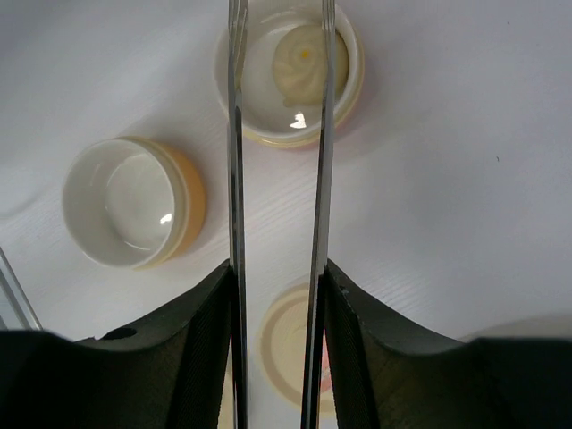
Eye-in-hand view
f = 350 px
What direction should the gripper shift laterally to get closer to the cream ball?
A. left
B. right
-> B.
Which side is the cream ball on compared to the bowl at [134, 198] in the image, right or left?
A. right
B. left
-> A.
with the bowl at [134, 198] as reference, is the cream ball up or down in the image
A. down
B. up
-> B.
